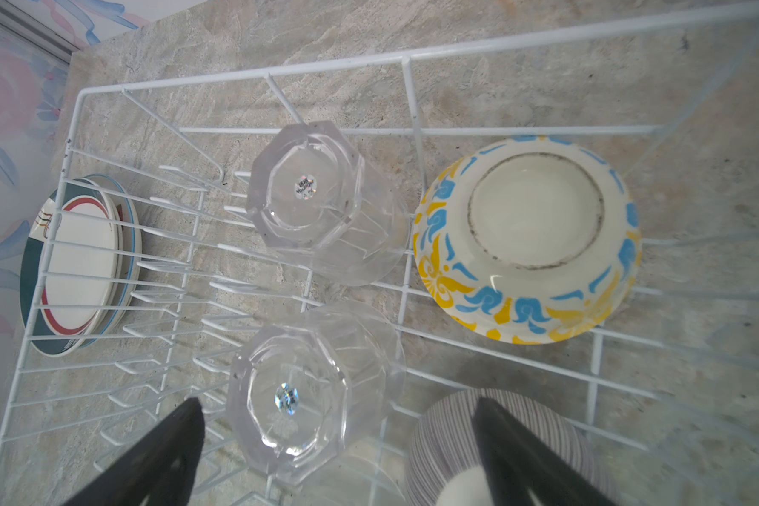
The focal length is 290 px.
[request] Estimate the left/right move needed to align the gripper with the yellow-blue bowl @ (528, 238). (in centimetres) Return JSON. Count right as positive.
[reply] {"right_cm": 8.9}
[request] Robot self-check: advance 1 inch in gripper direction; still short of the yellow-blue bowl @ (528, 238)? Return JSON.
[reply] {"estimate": true}
